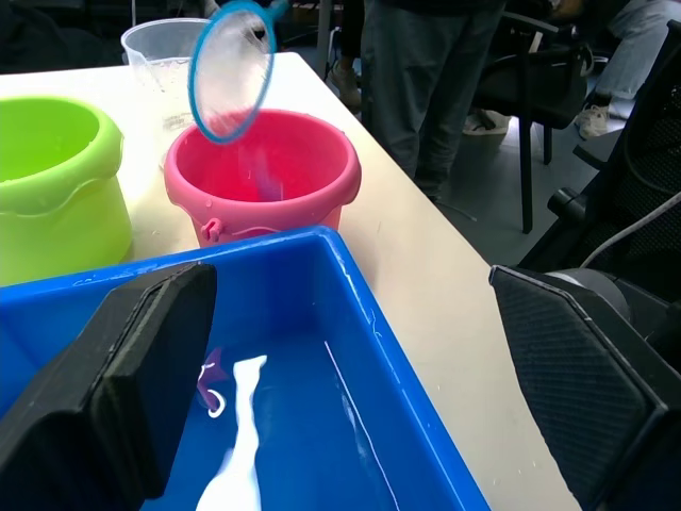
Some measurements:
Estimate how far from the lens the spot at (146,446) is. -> 6.1 centimeters
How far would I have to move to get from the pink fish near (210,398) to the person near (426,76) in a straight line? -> 89.1 centimeters
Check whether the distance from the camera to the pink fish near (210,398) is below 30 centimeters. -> yes
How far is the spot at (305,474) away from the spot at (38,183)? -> 18.7 centimeters
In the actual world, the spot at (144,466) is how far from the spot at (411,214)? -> 30.5 centimeters
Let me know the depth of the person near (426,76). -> 91.0 centimeters
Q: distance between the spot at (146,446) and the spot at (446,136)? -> 107.1 centimeters
